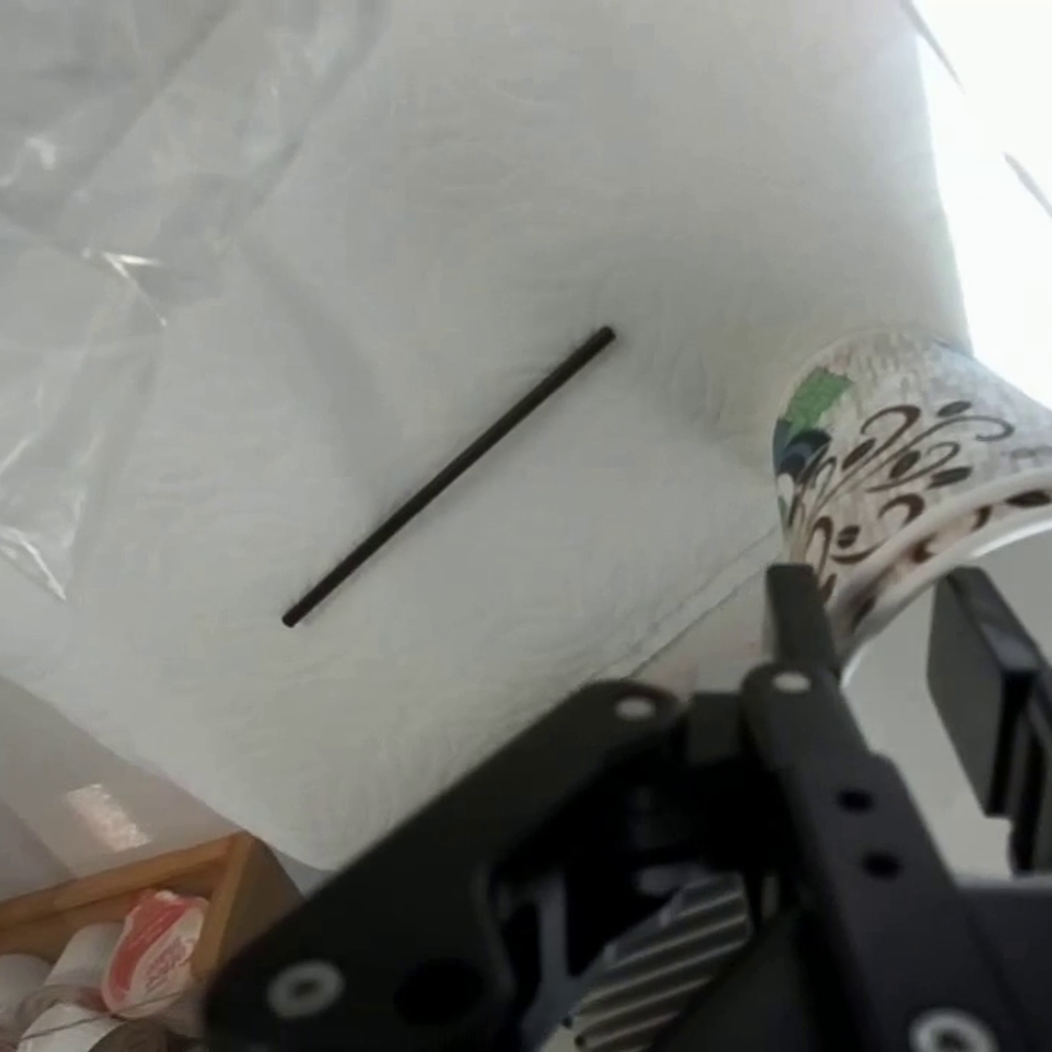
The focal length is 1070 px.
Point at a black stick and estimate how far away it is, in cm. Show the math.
Position in the image: (598, 341)
Edges: (284, 622), (612, 329)
Size in the image = sqrt((612 - 284)^2 + (622 - 329)^2) = 440 px
Physical size: about 12.0 cm
Depth = focal length * physical size / size in the image = 1070 * 12.0 / 440 = 29.2 cm
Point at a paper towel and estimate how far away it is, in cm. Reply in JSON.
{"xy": [631, 165], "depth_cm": 24.6}
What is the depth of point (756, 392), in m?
0.28
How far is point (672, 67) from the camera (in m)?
0.24
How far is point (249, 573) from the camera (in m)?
0.29
